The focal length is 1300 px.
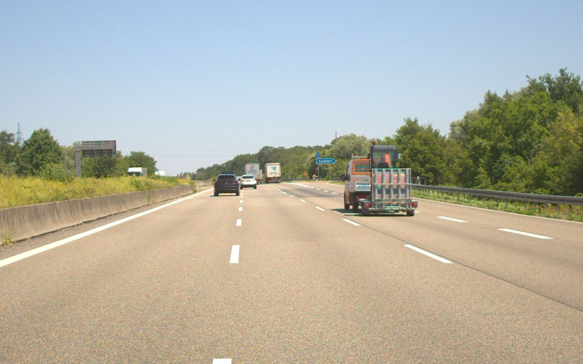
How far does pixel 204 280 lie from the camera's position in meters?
19.1

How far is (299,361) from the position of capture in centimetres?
1072

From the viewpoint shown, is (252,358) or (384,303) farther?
(384,303)

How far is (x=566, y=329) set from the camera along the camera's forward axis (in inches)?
512

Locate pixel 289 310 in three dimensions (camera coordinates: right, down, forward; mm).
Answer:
(-29, 1457, 14828)

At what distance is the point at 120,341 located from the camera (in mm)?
12071

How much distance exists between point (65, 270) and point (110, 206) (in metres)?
26.6

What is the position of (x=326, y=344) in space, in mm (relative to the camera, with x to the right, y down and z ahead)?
(316, 1473, 11823)

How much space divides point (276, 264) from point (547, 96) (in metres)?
57.8

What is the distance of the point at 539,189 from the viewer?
64.5m

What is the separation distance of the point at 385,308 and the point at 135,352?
473 centimetres

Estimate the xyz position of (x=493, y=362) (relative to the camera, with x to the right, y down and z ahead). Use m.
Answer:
(1.65, 1.47, 10.63)

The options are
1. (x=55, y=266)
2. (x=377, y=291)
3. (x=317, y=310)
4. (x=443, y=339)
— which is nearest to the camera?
(x=443, y=339)

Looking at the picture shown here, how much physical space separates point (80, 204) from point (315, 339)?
27484mm

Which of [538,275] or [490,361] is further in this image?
[538,275]

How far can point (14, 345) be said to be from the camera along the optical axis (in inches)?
462

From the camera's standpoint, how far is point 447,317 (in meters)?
14.2

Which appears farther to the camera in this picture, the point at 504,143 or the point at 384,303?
the point at 504,143

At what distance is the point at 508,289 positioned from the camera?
17.8 metres

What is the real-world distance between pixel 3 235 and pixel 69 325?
1392 cm

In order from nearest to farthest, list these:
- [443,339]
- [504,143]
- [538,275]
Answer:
[443,339] → [538,275] → [504,143]

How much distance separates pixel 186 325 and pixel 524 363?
3963mm

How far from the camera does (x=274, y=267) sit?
21903 millimetres
